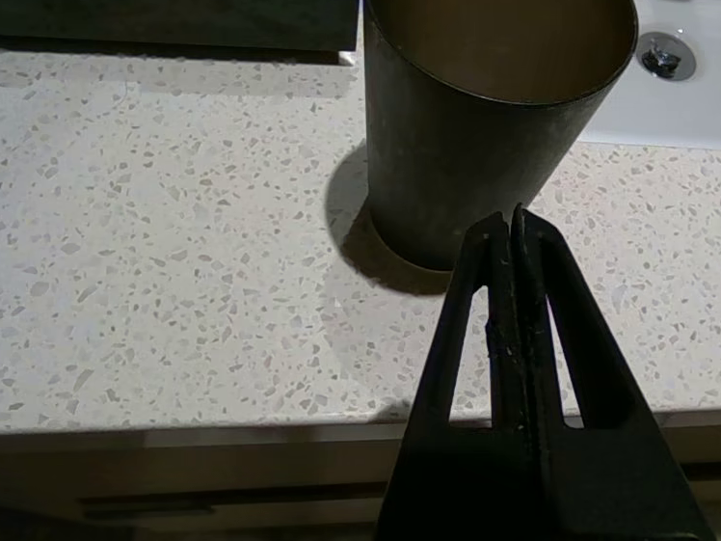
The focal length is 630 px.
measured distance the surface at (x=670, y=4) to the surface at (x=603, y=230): 40.9 cm
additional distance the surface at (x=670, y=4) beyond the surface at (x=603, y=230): 28.2 cm
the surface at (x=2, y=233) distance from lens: 25.2 cm
